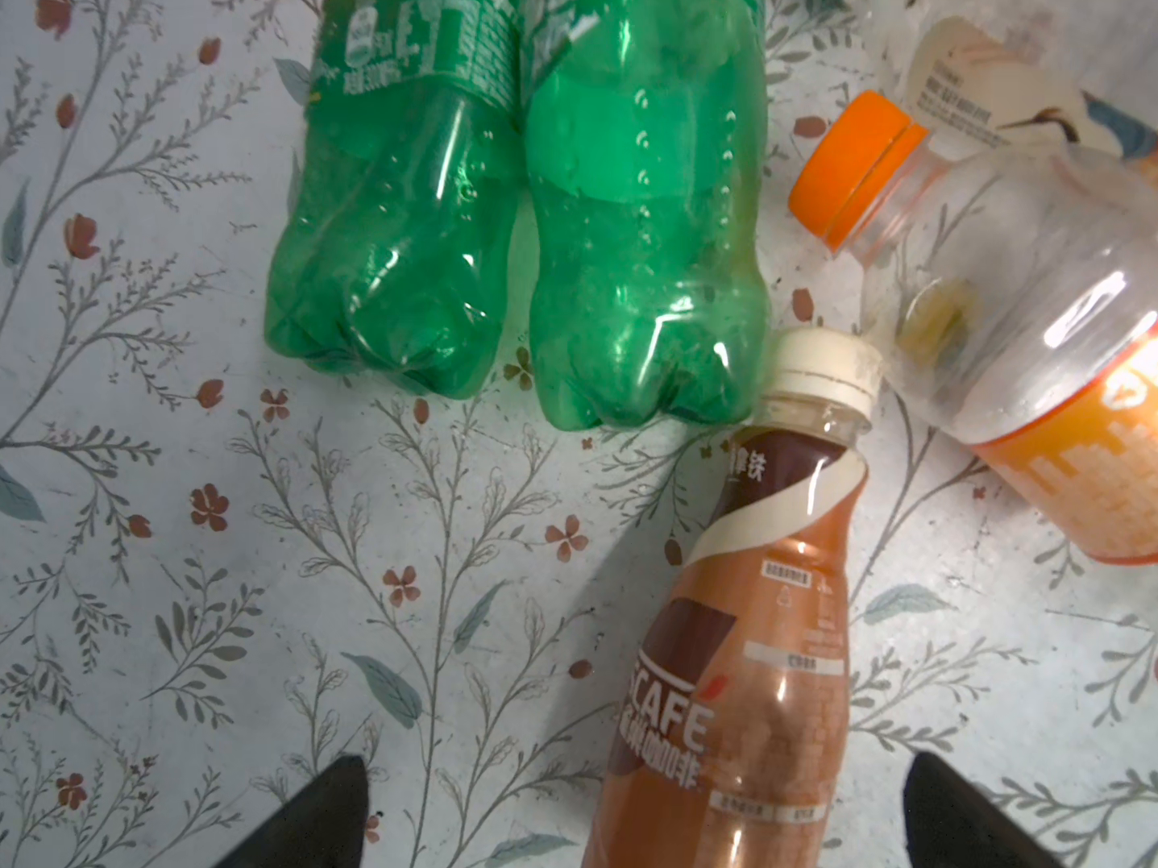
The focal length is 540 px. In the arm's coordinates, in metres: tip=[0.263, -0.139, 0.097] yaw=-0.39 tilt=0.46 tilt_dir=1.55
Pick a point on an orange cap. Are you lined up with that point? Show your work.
Orange cap: at (870, 142)
Going straight down, the gripper lands at: (654, 695)
Offset right in the image ≈ 0.049 m
Offset up in the image ≈ 0.120 m
Image right, in the arm's axes = (cos(yaw), sin(yaw)) = (cos(-0.39), sin(-0.39)) = (0.925, -0.380)
Image up, in the arm's axes = (-sin(yaw), cos(yaw)) = (0.380, 0.925)
Move = offset right * image right + offset up * image up = 0.049 * (0.925, -0.380) + 0.120 * (0.380, 0.925) = (0.091, 0.092) m
Goal = tip + move = (0.263, -0.139) + (0.091, 0.092) = (0.354, -0.047) m
Length of the move = sqrt(0.091^2 + 0.092^2) = 0.129 m
Lined up (within 0.02 m)? 0.129 >= 0.02, so no
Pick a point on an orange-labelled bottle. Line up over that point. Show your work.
Orange-labelled bottle: at (731, 723)
Going straight down, the gripper lands at: (654, 695)
Offset right in the image ≈ 0.019 m
Offset up in the image ≈ -0.003 m
Image right, in the arm's axes = (cos(yaw), sin(yaw)) = (cos(-0.39), sin(-0.39)) = (0.925, -0.380)
Image up, in the arm's axes = (-sin(yaw), cos(yaw)) = (0.380, 0.925)
Move = offset right * image right + offset up * image up = 0.019 * (0.925, -0.380) + (-0.003) * (0.380, 0.925) = (0.016, -0.010) m
Goal = tip + move = (0.263, -0.139) + (0.016, -0.010) = (0.279, -0.149) m
Length of the move = sqrt(0.016^2 + (-0.010)^2) = 0.019 m
Lined up before moving (within 0.02 m)? 0.019 < 0.02, so yes
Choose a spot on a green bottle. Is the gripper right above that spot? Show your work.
Green bottle: at (645, 68)
Going straight down, the gripper lands at: (654, 695)
Offset right in the image ≈ 0.000 m
Offset up in the image ≈ 0.131 m
Image right, in the arm's axes = (cos(yaw), sin(yaw)) = (cos(-0.39), sin(-0.39)) = (0.925, -0.380)
Image up, in the arm's axes = (-sin(yaw), cos(yaw)) = (0.380, 0.925)
Move = offset right * image right + offset up * image up = 0.000 * (0.925, -0.380) + 0.131 * (0.380, 0.925) = (0.050, 0.121) m
Goal = tip + move = (0.263, -0.139) + (0.050, 0.121) = (0.313, -0.018) m
Length of the move = sqrt(0.050^2 + 0.121^2) = 0.131 m
Lined up (within 0.02 m)? 0.131 >= 0.02, so no
